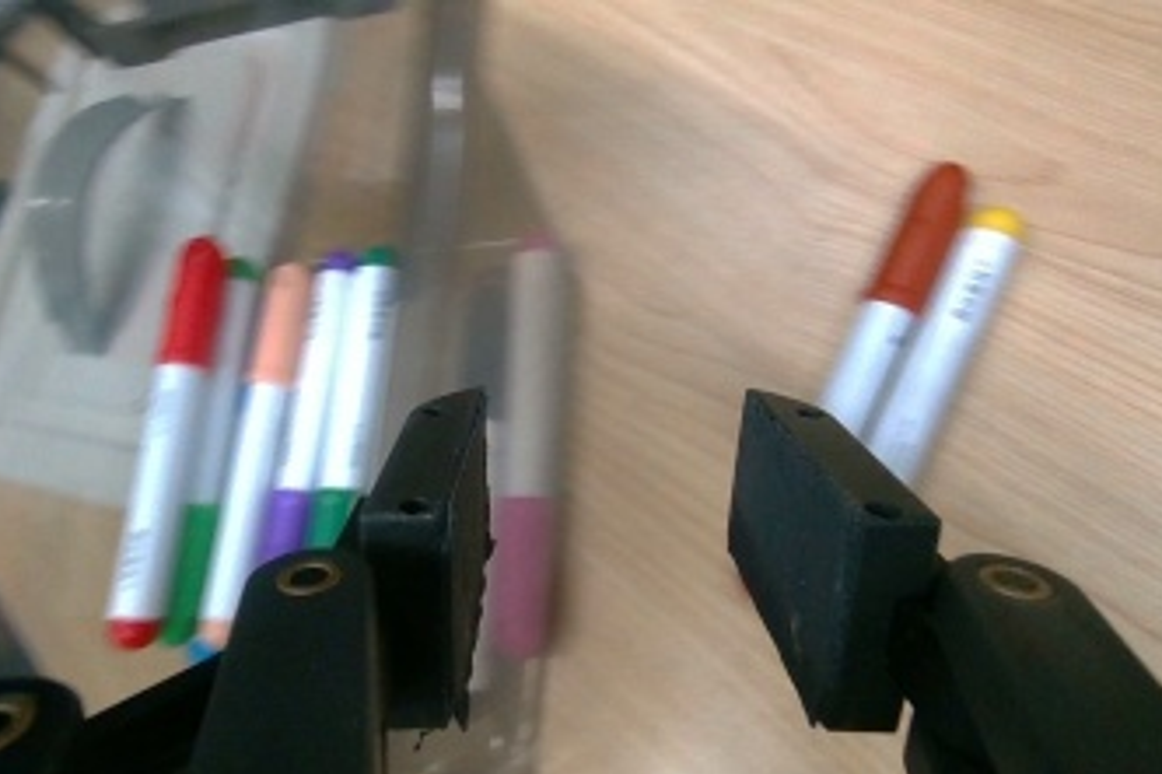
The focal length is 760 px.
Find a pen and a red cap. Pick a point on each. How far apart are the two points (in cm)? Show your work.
Pen: pixel (187, 355), depth ~ 25.6 cm
Red cap: pixel (197, 306), depth ~ 25.9 cm
Difference across the image ~ 1.7 cm
Depth difference = 25.9 - 25.6 = 0.3 cm
Straight-line distance = sqrt(difference across the image**2 + depth difference**2) = sqrt(1.7**2 + 0.3**2) = 1.7 cm
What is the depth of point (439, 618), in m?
0.076
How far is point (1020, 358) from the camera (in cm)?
20.9
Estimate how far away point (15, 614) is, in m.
0.316
